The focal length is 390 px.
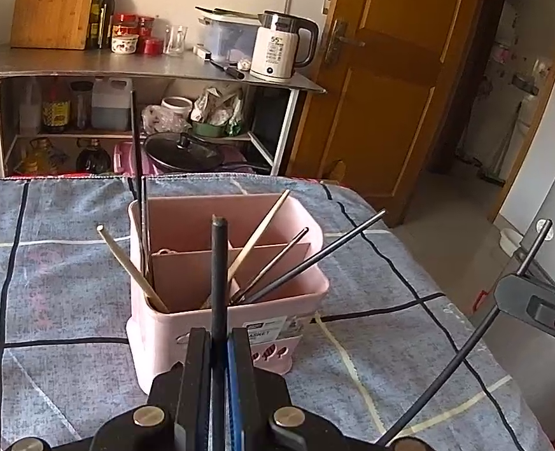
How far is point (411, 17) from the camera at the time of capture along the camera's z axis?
55.61 inches

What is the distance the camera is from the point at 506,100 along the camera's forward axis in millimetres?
3219

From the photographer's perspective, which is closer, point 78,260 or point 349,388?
point 349,388

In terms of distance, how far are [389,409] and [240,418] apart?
32.3 cm

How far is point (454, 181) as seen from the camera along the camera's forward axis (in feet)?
10.55

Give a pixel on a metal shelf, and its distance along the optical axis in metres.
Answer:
(144, 73), 1.079 metres

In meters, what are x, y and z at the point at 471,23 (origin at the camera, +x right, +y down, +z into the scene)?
(0.969, -0.962, 1.536)

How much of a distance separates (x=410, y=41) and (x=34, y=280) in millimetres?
1645

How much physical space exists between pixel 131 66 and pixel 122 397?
1123mm

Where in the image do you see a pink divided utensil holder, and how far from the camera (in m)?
(163,346), 0.266 m

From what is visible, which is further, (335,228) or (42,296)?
(335,228)

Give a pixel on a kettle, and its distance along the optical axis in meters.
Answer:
(281, 48), 1.202 meters

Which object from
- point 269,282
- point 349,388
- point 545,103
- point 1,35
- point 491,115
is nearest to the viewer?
point 269,282

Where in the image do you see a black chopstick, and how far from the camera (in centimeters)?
(220, 277), 12.6 centimeters

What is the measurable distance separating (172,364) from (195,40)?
59.33 inches

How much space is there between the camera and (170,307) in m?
0.29

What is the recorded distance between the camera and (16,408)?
0.24 metres

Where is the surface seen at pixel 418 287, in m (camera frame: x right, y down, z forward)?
(0.199, 0.084, 0.520)

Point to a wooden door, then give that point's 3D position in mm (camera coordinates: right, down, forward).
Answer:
(398, 16), at (522, -849, 1389)

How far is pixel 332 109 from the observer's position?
1.54 metres

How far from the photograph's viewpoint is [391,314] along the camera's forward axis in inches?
18.36

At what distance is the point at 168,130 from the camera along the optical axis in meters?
1.47
